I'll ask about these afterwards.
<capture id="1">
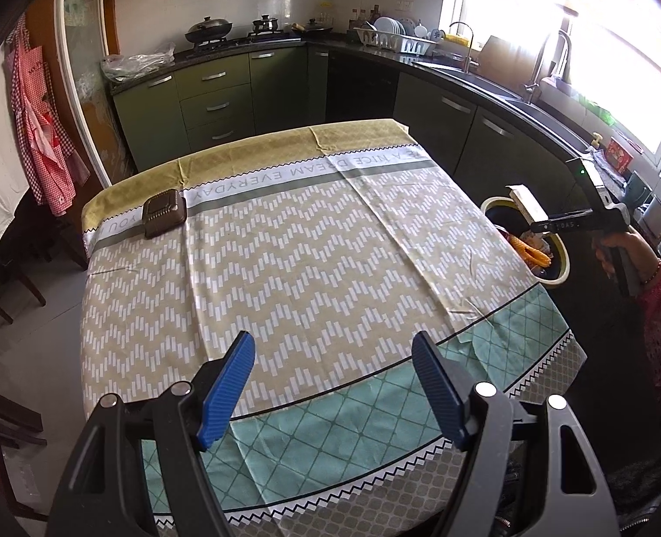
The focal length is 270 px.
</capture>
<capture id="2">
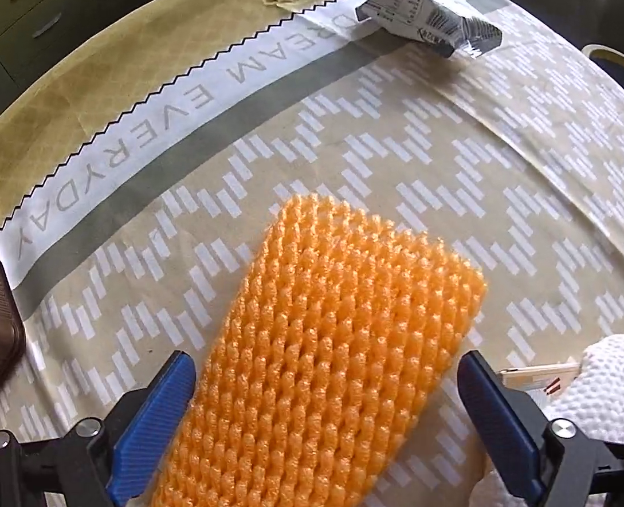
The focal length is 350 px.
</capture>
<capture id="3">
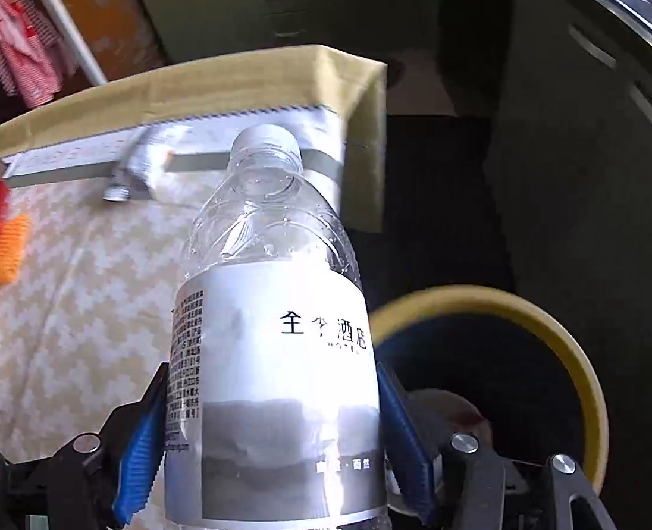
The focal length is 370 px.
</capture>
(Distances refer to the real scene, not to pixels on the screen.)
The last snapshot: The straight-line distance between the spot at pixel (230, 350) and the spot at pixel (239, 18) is 1814 mm.
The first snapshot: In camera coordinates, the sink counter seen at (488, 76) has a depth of 888 mm.
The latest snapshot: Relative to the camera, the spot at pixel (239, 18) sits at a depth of 1411 mm.
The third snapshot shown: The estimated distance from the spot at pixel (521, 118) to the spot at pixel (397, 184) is 477 mm.
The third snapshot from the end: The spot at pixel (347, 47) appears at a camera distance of 1061 mm.
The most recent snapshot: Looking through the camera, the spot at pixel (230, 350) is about 85 mm away.
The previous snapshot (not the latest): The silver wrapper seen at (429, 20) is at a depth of 164 mm.
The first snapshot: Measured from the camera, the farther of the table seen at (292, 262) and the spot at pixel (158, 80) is the spot at pixel (158, 80).
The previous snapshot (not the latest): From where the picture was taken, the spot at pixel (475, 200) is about 144 mm away.
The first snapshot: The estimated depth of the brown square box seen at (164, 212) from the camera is 302 mm.
